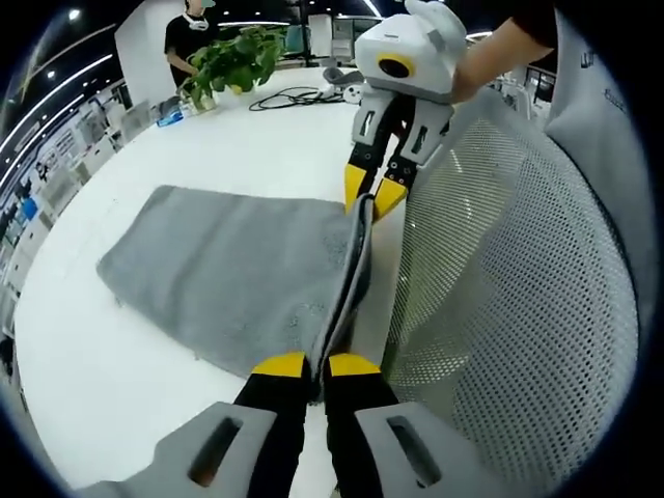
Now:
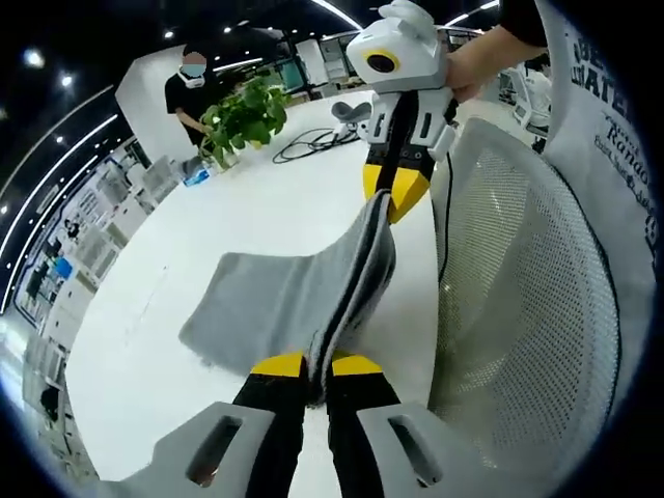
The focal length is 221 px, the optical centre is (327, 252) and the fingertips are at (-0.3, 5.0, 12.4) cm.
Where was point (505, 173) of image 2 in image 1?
[497, 143]
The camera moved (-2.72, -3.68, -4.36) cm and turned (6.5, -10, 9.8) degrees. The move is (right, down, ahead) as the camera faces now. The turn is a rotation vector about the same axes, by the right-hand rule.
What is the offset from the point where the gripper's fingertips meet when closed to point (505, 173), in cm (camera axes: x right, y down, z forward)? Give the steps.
In image 1: (497, 143)
Lens distortion: too large to triangulate
Depth ≈ 18.4 cm
Right of the camera ≈ 21.2 cm
Down from the camera ≈ -9.3 cm
Offset = (right, down, depth) − fingertips = (21.2, -9.3, 18.4) − (-0.3, 5.0, 12.4) = (21.5, -14.3, 6.0) cm
If I closed now, would that point be between the fingertips? no
